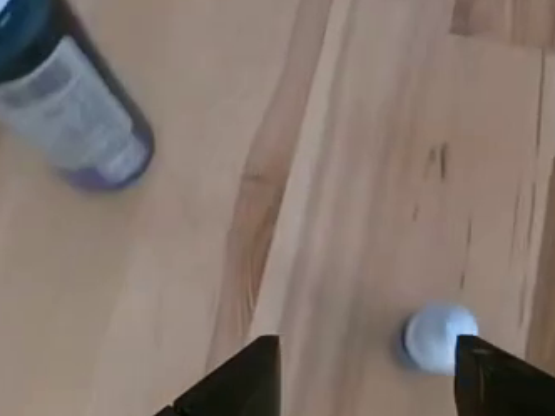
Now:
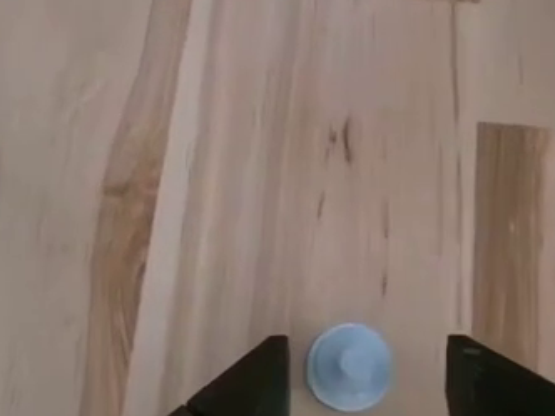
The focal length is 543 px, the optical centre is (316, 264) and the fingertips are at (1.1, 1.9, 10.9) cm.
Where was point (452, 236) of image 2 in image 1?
[521, 249]
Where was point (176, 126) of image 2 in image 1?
[305, 131]
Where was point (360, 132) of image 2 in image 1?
[454, 154]
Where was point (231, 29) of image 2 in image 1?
[356, 58]
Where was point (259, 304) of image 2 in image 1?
[361, 284]
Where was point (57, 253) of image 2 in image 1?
[202, 222]
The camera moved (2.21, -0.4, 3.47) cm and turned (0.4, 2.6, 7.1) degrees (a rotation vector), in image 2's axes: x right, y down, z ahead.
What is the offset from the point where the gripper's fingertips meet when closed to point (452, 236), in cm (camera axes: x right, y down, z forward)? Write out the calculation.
In image 1: (521, 249)
Lens distortion: small
Without the rotation = (521, 249) rotated by (-0.4, -2.6, -7.1) degrees = (490, 230)
Disparity in x = 490 − 452 = 38 px
Pixels from centre = 490 − 316 = 174 px
Depth = (focal length × move right − pixels from centre × move ahead) / disparity = (543 × 2.21 − 174 × 3.47) / 38 = (1200.03 − 603.78) / 38 = 596.25 / 38 = 15.7 cm
Right of the camera = (x − centre x) × depth / focal length = (452 − 316) × 15.7 / 543 = 3.9 cm
Down from the camera = (y − centre y) × depth / focal length = (236 − 264) × 15.7 / 543 = -0.8 cm
From the fingertips = (right, down, depth) − fingertips = (3.9, -0.8, 15.7) − (1.1, 1.9, 10.9) = (2.8, -2.7, 4.8) cm
If I closed now, would that point be between the fingertips? no
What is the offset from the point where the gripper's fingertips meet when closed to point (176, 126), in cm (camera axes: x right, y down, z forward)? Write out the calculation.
In image 1: (305, 131)
Lens distortion: small
Without the rotation = (305, 131) rotated by (-0.4, -2.6, -7.1) degrees = (264, 139)
Disparity in x = 264 − 176 = 88 px
Pixels from centre = 264 − 316 = -52 px
Depth = (focal length × move right − pixels from centre × move ahead) / disparity = (543 × 2.21 − (-52) × 3.47) / 88 = (1200.03 − (-180.44)) / 88 = 1380.47 / 88 = 15.7 cm
Right of the camera = (x − centre x) × depth / focal length = (176 − 316) × 15.7 / 543 = -4.0 cm
Down from the camera = (y − centre y) × depth / focal length = (126 − 264) × 15.7 / 543 = -4.0 cm
From the fingertips = (right, down, depth) − fingertips = (-4.0, -4.0, 15.7) − (1.1, 1.9, 10.9) = (-5.1, -5.9, 4.8) cm
If I closed now, would that point be between the fingertips? no
